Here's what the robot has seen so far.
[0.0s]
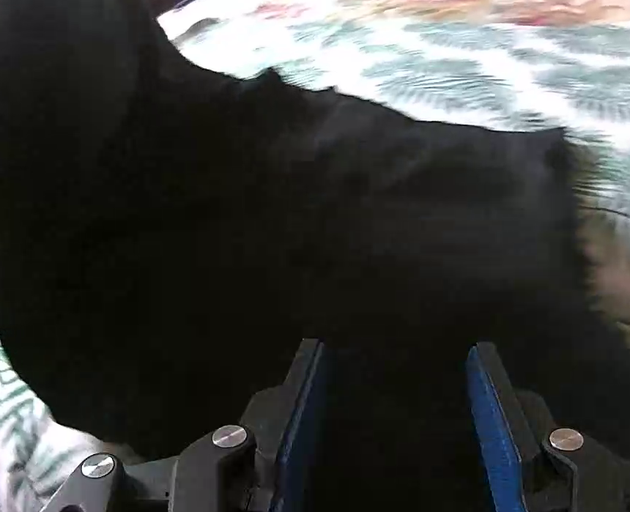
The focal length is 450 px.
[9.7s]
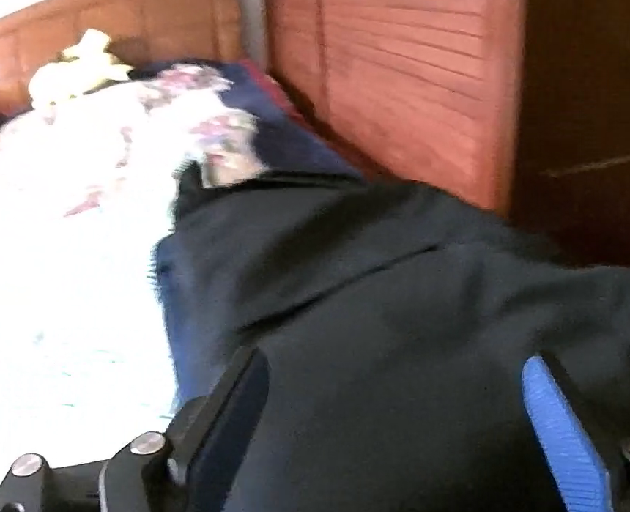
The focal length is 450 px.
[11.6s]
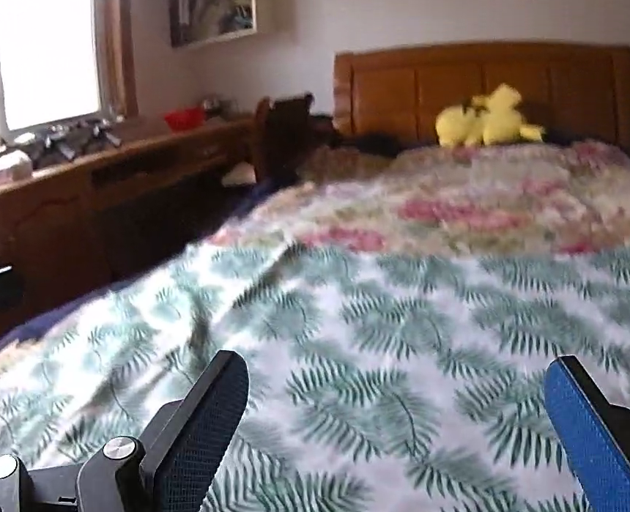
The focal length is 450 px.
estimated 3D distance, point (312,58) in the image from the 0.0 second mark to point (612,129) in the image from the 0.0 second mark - 399 mm
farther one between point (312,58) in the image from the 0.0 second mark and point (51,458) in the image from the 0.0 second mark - Point (312,58) in the image from the 0.0 second mark
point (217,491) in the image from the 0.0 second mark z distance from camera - 67 mm
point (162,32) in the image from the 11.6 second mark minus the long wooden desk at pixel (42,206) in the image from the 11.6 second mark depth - 927 mm
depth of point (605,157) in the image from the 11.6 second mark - 1471 mm
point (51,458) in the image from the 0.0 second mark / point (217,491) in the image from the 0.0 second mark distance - 182 mm
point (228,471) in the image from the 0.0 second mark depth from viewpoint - 74 mm
